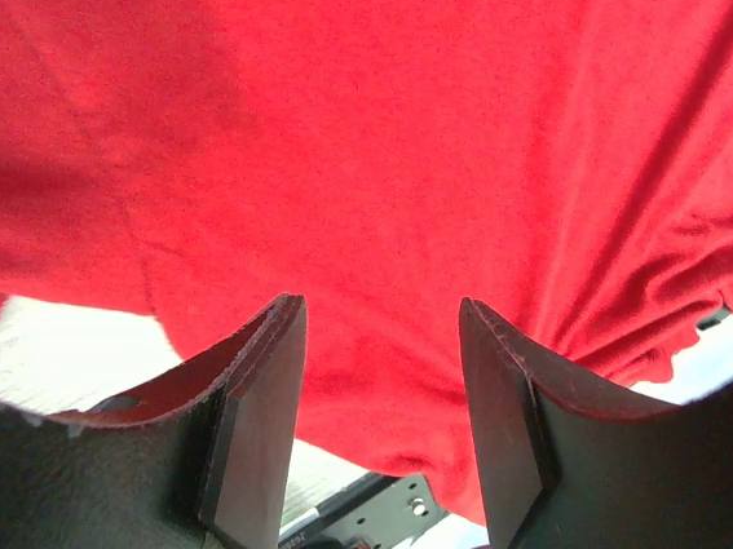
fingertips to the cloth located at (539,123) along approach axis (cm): 12.7
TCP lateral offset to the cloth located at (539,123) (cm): right: 7.8
